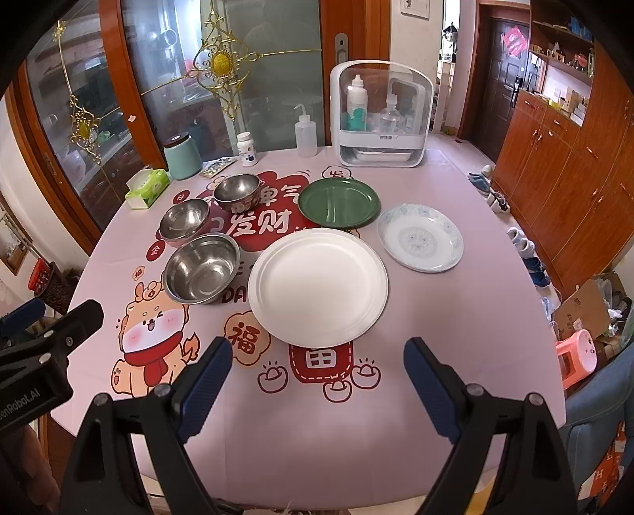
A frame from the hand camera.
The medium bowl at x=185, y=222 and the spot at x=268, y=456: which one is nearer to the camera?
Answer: the spot at x=268, y=456
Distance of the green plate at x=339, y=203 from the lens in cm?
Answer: approx. 52.2 cm
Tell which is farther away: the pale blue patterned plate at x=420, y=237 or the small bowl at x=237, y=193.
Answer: the small bowl
